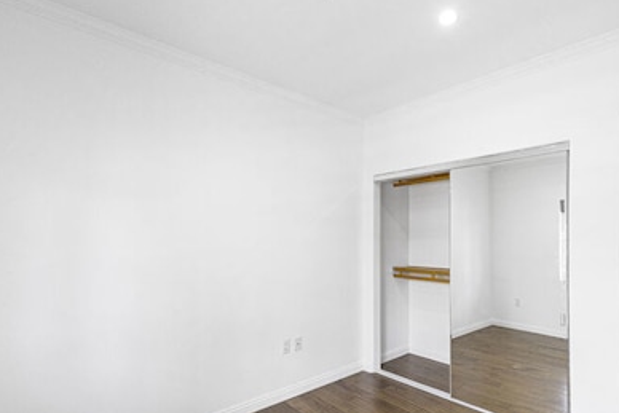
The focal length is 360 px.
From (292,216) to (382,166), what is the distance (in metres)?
1.10

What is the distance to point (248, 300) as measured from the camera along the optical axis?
9.88 ft

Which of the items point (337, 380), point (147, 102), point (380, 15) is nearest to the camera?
point (380, 15)

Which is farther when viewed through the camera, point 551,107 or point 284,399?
point 284,399

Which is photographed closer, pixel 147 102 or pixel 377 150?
pixel 147 102

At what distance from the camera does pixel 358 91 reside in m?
3.34

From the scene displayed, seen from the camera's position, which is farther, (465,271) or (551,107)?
(465,271)

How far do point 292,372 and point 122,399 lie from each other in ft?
4.30

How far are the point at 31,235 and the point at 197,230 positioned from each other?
89cm

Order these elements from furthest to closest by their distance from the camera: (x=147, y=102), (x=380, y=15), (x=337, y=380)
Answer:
(x=337, y=380) > (x=147, y=102) > (x=380, y=15)

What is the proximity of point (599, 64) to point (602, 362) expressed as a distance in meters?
1.93

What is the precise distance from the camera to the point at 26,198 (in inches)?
91.0

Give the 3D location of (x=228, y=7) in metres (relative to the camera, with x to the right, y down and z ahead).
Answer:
(-0.42, -1.14, 2.34)

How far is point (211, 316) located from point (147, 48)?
1.91 metres

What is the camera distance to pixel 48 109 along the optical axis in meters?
2.43

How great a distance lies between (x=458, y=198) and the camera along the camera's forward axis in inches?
123

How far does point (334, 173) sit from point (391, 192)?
715 mm

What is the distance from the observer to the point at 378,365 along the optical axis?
3606mm

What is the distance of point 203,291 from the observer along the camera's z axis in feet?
9.25

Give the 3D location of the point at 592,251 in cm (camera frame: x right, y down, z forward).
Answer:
(186, 29, 202)

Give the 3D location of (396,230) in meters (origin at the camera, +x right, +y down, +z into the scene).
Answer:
(1.03, 0.29, 3.93)

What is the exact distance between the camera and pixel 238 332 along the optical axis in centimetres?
294

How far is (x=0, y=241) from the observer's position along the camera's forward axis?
222cm
